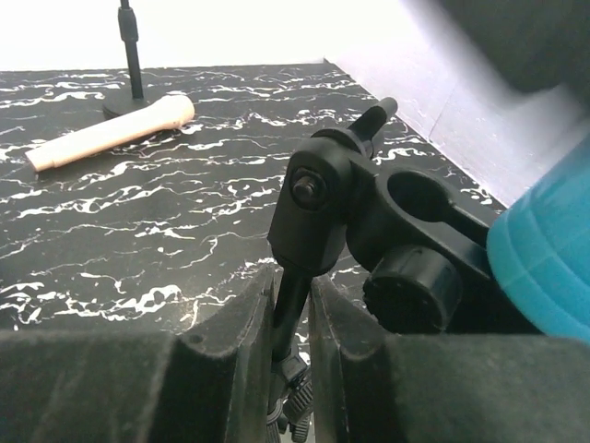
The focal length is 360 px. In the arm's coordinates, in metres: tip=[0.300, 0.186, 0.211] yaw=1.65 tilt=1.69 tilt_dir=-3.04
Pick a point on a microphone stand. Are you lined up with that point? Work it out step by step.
Microphone stand: pixel (318, 208)
Spot straight below the gripper: (291, 273)
Error right in the image ≈ 0.000 m
Error up in the image ≈ -0.014 m (as if seen from straight overhead; perspective puts the point's pixel above the landing spot)
Image right, in the arm's axes = (cos(yaw), sin(yaw)) = (cos(1.65), sin(1.65)) = (-0.079, 0.997)
Image up, in the arm's axes = (-sin(yaw), cos(yaw)) = (-0.997, -0.079)
Move = error right × image right + error up × image up = 0.000 × (-0.079, 0.997) + (-0.014) × (-0.997, -0.079) = (0.014, 0.001) m
Goal = tip + move = (0.300, 0.186) + (0.014, 0.001) = (0.314, 0.187) m
Length of the move = √(0.014² + 0.001²) = 0.014 m
Lined up (within 0.02 m)? 0.014 < 0.02, so yes
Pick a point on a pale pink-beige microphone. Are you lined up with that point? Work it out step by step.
Pale pink-beige microphone: pixel (111, 131)
Spot straight below the gripper: (291, 273)
Error right in the image ≈ -0.228 m
Error up in the image ≈ 0.352 m
Image right, in the arm's axes = (cos(yaw), sin(yaw)) = (cos(1.65), sin(1.65)) = (-0.079, 0.997)
Image up, in the arm's axes = (-sin(yaw), cos(yaw)) = (-0.997, -0.079)
Move = error right × image right + error up × image up = -0.228 × (-0.079, 0.997) + 0.352 × (-0.997, -0.079) = (-0.333, -0.255) m
Goal = tip + move = (0.300, 0.186) + (-0.333, -0.255) = (-0.033, -0.069) m
Length of the move = √((-0.333)² + (-0.255)²) = 0.419 m
Lined up (within 0.02 m)? 0.419 ≥ 0.02, so no
